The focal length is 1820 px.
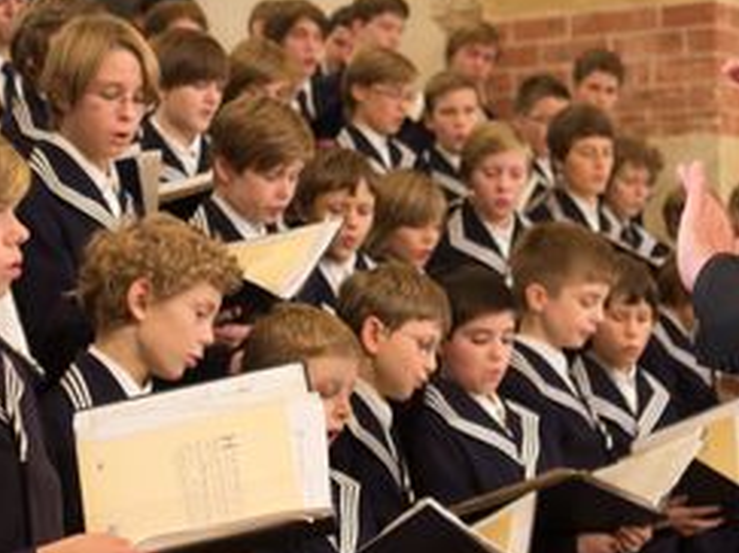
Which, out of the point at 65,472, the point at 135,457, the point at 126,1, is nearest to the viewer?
the point at 135,457

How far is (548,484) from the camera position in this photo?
134 inches

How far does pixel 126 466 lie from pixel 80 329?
94 centimetres

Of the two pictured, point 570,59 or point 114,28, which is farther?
point 570,59

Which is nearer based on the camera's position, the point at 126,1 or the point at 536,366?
the point at 536,366

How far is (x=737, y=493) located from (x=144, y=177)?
4.96 feet

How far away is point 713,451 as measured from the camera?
409 centimetres

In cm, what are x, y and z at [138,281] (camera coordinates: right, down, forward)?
(-39, 1, 311)

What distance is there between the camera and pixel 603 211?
6.10m

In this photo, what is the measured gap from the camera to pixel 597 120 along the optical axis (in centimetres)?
597

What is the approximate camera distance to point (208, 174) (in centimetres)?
432

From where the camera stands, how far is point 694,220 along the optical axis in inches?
87.7

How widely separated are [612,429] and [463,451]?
2.67ft

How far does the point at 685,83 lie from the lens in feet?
23.3

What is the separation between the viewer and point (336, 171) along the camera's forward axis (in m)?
4.42

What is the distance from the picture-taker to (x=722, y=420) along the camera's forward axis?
4.10 metres

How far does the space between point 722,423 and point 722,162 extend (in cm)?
314

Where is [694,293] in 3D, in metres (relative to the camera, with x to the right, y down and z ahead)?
(0.38, 0.02, 2.13)

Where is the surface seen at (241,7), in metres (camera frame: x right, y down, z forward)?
(-0.60, -1.26, 8.51)

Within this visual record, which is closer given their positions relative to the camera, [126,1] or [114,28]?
[114,28]

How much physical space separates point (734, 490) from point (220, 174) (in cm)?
139

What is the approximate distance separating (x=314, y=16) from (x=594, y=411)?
2.50 meters

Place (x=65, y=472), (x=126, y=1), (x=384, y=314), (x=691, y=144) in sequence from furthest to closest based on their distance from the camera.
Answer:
1. (x=126, y=1)
2. (x=691, y=144)
3. (x=384, y=314)
4. (x=65, y=472)
